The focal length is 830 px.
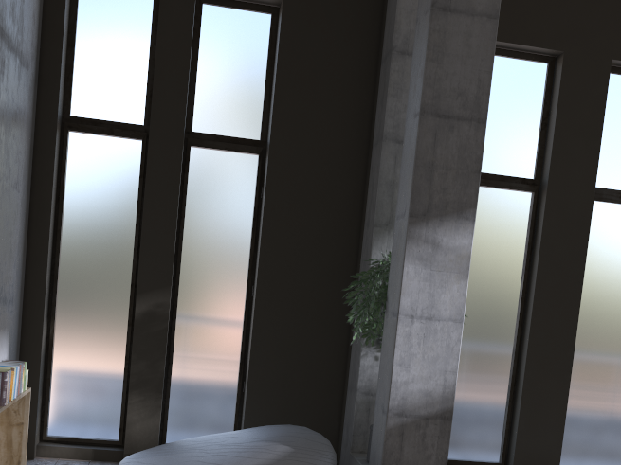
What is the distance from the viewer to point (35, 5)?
7.09 metres

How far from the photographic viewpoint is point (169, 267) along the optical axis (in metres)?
7.43

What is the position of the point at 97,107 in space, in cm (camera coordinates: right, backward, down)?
(-191, -774, -110)

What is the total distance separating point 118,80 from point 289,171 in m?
1.73

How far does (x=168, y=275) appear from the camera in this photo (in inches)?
292

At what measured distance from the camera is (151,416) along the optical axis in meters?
7.33

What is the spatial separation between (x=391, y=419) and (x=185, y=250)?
280 cm

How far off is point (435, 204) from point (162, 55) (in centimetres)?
292

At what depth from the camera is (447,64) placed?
614 centimetres

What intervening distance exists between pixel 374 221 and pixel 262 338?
1.48m

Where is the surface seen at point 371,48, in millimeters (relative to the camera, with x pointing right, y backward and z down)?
(545, -7807, -1618)

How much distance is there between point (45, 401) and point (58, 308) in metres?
0.85

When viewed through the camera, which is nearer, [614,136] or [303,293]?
[303,293]

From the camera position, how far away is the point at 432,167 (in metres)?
6.08

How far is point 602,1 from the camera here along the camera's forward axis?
8.49 m

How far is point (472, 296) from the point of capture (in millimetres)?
8364

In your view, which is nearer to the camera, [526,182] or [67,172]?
[67,172]

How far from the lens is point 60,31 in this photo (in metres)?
7.41

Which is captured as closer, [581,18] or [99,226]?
[99,226]

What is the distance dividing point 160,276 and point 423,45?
117 inches

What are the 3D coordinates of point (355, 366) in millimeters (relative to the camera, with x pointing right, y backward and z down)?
(393, -7254, 1174)
